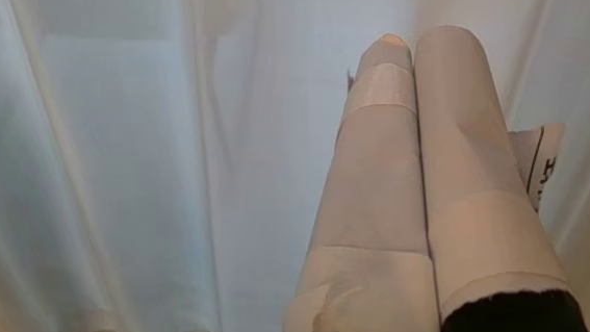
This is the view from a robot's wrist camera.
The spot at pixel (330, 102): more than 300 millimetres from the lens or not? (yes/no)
yes
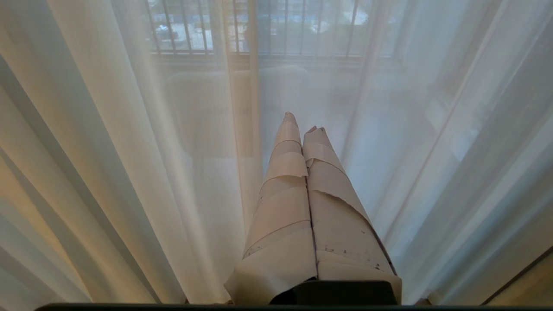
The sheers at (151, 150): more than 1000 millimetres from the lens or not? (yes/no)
no
